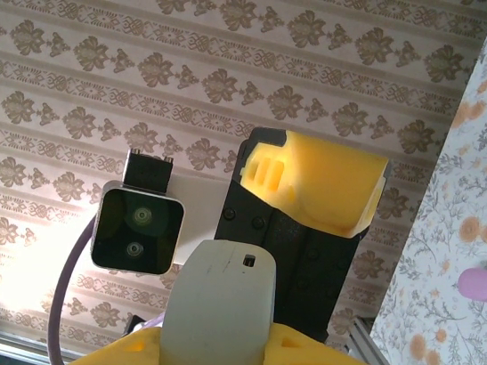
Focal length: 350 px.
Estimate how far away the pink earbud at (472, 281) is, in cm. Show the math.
True size ≈ 4.0 cm
Endpoints: (472, 268), (472, 299)
Size in pixels = 299 − 268 = 31 px
Depth = focal length × true size ÷ size in pixels = 350 × 4.0 ÷ 31 = 45.2 cm
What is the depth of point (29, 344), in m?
0.850
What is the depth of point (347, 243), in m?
0.170
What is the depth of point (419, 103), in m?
0.680
